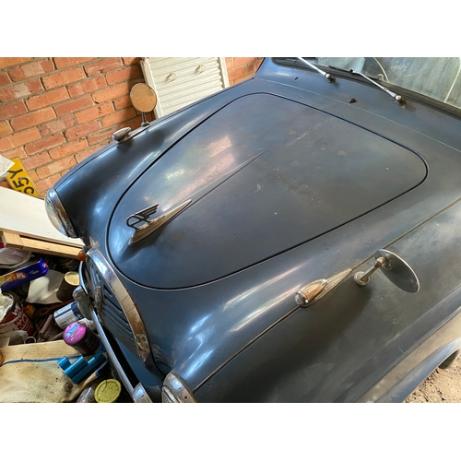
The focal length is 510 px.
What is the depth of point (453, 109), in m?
1.686
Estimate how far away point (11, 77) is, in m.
2.552
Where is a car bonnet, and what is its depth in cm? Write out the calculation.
Location: (254, 190)
Edge pixels: (108, 242), (401, 146)
Apparent size = sqrt((401 - 108)^2 + (242 - 146)^2) = 308 px
Actual size: about 98.1 cm
Distance = focal length * actual size / apparent size = 510 * 98.1 / 308 = 162.4 cm
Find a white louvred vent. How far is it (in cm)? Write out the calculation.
Location: (183, 80)
Edge pixels: (149, 85), (227, 74)
Apparent size = sqrt((227 - 149)^2 + (85 - 74)^2) = 79 px
Actual size: about 47.7 cm
Distance = focal length * actual size / apparent size = 510 * 47.7 / 79 = 307.9 cm
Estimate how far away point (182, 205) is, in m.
1.631
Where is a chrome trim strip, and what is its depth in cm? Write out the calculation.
Location: (124, 305)
Edge pixels: (94, 248), (152, 362)
Apparent size = sqrt((152 - 94)^2 + (362 - 248)^2) = 128 px
Actual size: about 36.7 cm
Distance = focal length * actual size / apparent size = 510 * 36.7 / 128 = 146.2 cm
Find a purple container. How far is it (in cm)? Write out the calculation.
Location: (81, 338)
Edge pixels: (66, 327), (97, 349)
Apparent size = sqrt((97 - 66)^2 + (349 - 327)^2) = 38 px
Actual size: about 14.7 cm
Distance = focal length * actual size / apparent size = 510 * 14.7 / 38 = 197.3 cm
